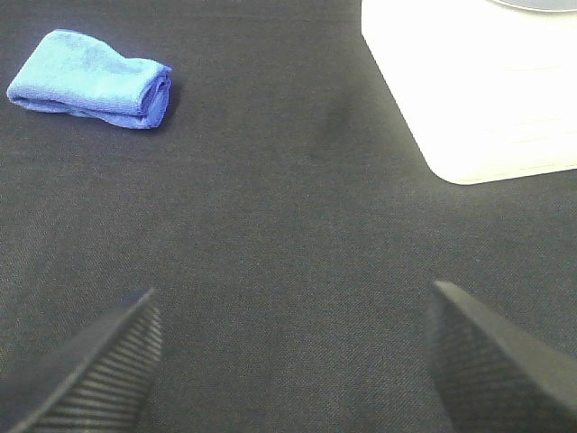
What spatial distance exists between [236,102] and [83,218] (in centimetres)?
20.9

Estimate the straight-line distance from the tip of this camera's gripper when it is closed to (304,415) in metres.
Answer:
0.227

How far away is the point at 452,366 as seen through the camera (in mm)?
104

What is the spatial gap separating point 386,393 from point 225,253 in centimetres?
17.0

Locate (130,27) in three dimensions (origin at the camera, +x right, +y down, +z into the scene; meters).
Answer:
(-0.213, -0.233, 0.612)

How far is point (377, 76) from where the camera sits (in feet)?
1.782

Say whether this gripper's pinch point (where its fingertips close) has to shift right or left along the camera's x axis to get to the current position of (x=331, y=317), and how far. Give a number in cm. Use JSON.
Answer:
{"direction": "right", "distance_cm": 3.4}

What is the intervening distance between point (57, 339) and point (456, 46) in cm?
37.9

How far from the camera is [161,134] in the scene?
1.598 ft

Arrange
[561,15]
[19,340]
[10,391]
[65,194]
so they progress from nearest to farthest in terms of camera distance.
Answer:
[10,391]
[561,15]
[19,340]
[65,194]

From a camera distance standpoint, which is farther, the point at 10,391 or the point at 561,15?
the point at 561,15

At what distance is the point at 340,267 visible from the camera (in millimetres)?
385

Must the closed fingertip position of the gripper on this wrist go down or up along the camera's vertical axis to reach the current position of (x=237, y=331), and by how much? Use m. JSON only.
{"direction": "down", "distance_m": 0.071}

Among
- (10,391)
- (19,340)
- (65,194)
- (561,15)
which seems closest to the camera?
(10,391)

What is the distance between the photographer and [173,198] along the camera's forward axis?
1.421 ft

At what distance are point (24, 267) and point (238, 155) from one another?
21.7cm

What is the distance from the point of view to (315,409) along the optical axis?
31.7 centimetres

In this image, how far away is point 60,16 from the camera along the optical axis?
0.628 metres

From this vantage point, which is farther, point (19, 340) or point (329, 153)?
point (329, 153)

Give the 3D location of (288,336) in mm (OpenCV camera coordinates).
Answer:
(0, 104, 349)

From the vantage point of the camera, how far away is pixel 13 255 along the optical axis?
396 millimetres

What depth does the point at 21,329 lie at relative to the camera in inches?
13.99

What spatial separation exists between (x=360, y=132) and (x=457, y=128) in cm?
12.1

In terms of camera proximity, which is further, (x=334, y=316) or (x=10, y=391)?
(x=334, y=316)

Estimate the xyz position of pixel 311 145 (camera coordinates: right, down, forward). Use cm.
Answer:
(2.4, -5.8, 47.5)

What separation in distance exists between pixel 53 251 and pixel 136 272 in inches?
3.16

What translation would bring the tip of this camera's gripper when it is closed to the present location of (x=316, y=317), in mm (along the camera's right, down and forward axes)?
(22, 61, 238)
